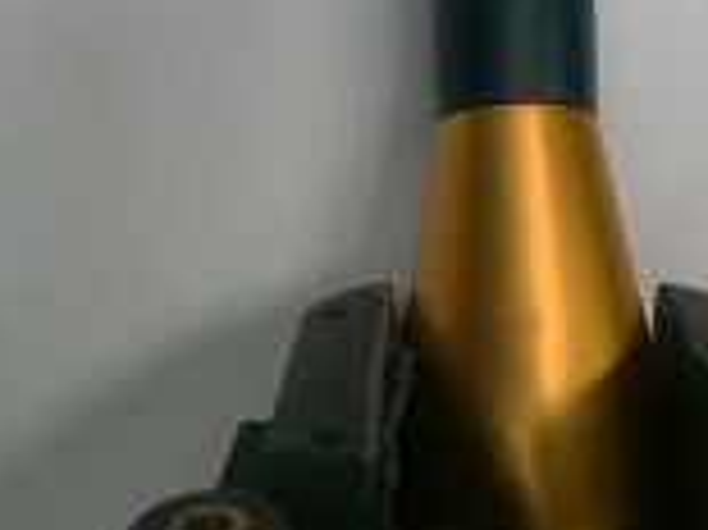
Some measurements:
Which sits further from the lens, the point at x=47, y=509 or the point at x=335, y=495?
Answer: I'd go with the point at x=47, y=509.
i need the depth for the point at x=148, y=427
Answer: That's 4.4 inches.
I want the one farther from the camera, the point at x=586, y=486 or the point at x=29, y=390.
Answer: The point at x=29, y=390.
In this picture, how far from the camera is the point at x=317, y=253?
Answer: The depth is 4.5 inches.
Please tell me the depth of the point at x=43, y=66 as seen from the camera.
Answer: The point at x=43, y=66 sits about 4.4 inches away.
